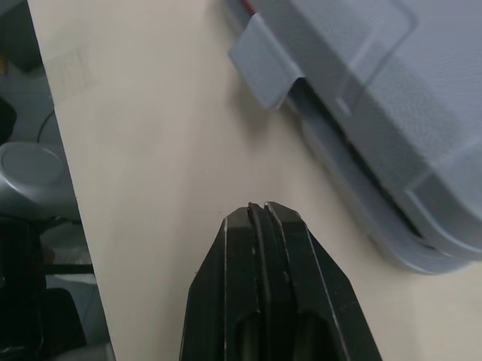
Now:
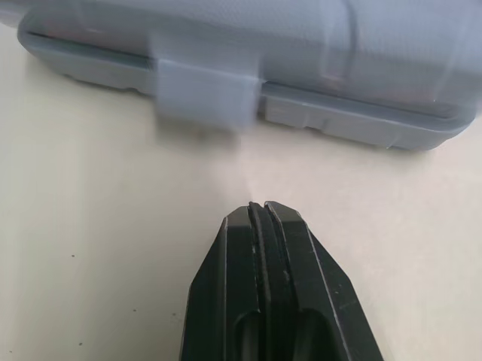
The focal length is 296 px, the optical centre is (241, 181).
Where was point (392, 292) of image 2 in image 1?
out of view
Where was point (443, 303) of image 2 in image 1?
out of view
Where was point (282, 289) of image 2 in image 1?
on the gripper
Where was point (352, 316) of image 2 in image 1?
on the gripper
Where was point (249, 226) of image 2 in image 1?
on the gripper
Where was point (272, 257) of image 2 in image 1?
on the gripper
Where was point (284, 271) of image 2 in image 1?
on the gripper
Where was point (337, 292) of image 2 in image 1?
on the gripper
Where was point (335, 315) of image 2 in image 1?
on the gripper
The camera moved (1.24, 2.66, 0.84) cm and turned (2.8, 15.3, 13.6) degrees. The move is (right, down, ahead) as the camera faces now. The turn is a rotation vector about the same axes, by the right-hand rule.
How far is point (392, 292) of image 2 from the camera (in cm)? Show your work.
Match in image 1: out of view, so can't triangulate
Depth by eye ≈ 9.6 cm
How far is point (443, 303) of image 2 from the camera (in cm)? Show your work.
Match in image 1: out of view, so can't triangulate
Depth by eye ≈ 9.4 cm
